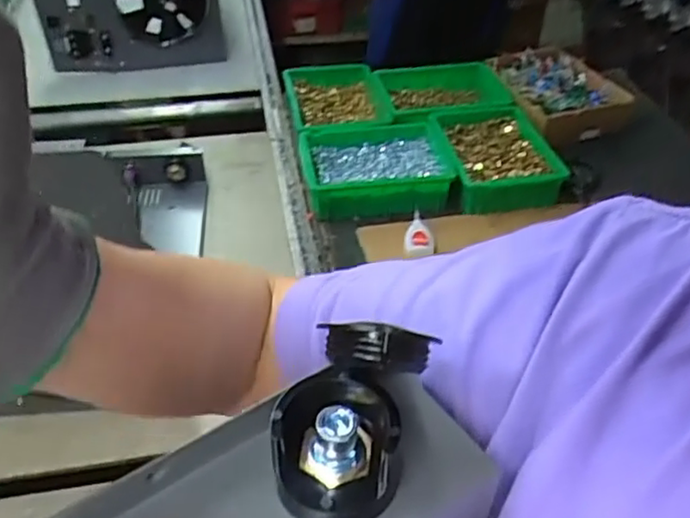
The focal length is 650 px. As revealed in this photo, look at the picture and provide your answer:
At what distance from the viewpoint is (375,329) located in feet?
0.658

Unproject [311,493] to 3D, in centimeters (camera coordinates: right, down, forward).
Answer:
(-1.1, 7.8, 21.8)

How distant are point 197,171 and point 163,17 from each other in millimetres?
439

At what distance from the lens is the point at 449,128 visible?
3.814 ft

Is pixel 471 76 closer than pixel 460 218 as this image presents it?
No

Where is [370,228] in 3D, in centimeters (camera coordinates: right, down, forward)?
(4.0, -4.8, 103.0)

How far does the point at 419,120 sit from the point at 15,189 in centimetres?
102.6

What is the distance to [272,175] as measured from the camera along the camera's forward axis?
115.1 centimetres

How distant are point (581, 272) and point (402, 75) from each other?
3.477ft

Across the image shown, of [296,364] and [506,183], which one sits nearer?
[296,364]

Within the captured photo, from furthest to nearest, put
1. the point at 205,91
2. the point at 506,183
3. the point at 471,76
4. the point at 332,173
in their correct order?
the point at 205,91
the point at 471,76
the point at 332,173
the point at 506,183

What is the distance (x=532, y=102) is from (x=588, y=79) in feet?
0.497

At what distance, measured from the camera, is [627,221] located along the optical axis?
0.855 feet

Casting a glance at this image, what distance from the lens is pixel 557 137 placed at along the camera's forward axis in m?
1.164

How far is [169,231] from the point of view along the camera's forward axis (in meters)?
1.143

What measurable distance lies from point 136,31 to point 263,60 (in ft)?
0.900

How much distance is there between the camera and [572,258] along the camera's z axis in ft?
0.856

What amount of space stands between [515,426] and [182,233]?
0.970 m

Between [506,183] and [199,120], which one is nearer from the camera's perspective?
[506,183]

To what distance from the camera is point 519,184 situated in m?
1.027

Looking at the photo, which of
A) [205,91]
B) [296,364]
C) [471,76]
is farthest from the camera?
[205,91]

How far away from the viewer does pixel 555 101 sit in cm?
119.0

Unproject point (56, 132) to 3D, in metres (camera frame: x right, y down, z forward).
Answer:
(-0.574, -0.252, 1.296)
